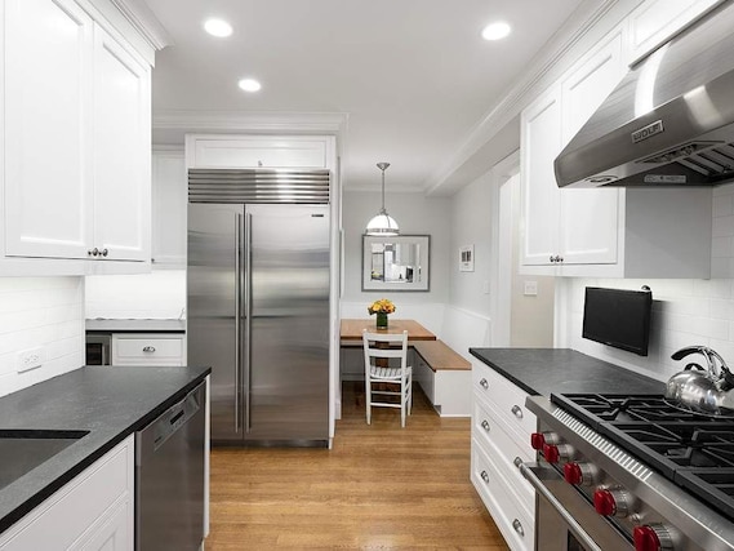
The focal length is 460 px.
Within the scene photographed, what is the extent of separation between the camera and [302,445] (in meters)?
3.58

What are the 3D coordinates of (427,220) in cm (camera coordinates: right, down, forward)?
(82, -76, 635)

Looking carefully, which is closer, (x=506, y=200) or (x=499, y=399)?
(x=499, y=399)

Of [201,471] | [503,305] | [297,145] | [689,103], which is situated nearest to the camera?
[689,103]

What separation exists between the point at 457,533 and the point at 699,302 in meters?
1.62

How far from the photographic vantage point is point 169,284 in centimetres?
403

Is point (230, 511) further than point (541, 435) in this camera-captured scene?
Yes

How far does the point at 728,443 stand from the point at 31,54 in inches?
88.7

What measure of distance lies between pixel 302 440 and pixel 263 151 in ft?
7.37

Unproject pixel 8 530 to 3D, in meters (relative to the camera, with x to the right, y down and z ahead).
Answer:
(-0.72, 0.51, 0.91)

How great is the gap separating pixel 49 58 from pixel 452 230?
532 cm

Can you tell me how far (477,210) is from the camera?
512 cm

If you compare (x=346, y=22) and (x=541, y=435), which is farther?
(x=346, y=22)

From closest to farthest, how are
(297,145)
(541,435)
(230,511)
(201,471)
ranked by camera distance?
(541,435), (201,471), (230,511), (297,145)

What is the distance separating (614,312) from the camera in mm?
2209

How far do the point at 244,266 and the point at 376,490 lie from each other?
1.79 meters

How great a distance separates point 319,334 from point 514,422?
1741 millimetres

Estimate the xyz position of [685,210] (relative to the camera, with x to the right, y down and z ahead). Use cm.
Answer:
(122, -25, 181)

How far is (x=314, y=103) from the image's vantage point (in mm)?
3182

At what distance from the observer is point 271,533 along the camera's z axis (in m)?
2.42

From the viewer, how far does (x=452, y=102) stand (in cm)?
315

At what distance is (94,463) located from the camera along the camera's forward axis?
47.7 inches

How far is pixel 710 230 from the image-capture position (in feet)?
5.91
